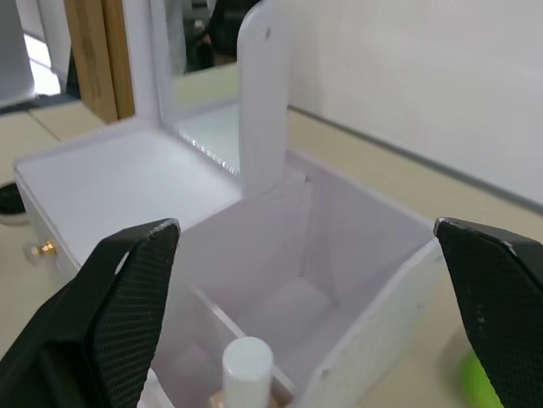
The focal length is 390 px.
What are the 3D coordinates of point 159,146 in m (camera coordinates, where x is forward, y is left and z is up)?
(0.342, 0.098, 0.051)

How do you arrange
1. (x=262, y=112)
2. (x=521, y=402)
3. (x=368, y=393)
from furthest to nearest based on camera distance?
(x=368, y=393) > (x=262, y=112) > (x=521, y=402)

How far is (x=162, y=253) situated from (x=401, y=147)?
0.651 meters

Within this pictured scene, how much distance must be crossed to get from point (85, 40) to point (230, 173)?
18.11 inches

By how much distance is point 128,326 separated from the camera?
7.1 centimetres

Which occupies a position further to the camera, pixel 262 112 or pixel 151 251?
pixel 262 112

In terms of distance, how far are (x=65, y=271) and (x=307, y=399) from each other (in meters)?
0.177

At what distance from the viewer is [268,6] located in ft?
0.676

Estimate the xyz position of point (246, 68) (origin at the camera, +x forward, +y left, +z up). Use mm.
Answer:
(218, 14, 76)

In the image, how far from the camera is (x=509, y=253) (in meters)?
0.073

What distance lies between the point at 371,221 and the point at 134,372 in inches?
8.64

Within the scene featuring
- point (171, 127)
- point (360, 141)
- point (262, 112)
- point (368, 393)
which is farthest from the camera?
point (360, 141)

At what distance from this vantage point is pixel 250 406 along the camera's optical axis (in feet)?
0.620

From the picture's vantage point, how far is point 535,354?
0.067 m

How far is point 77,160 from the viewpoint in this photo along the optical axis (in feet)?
1.042

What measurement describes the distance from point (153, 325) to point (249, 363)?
0.110m

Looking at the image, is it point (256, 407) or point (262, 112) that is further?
point (262, 112)

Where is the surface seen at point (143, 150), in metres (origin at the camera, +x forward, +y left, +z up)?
(0.336, 0.110, 0.046)

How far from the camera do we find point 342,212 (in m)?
0.291

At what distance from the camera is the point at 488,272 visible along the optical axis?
0.261 feet

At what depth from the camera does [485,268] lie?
3.18 inches

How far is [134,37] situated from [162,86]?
49 mm
